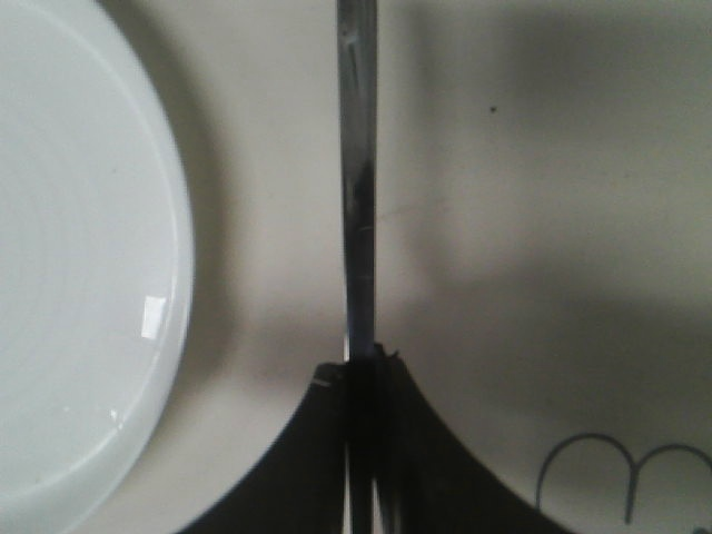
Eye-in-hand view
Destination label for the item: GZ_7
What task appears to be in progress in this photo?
The gripper appears to be picking up or placing a long, thin, shiny object next to a plate.
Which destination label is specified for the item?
The specified destination label is GZ_7.
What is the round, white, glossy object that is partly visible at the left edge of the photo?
It appears to be a plate or a similar shallow dish.
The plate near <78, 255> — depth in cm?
The camera is 16.3cm from the plate near <78, 255>.
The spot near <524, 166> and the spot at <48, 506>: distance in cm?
About 17.0cm, straight-line.
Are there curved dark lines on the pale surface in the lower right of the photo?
Yes, there are.
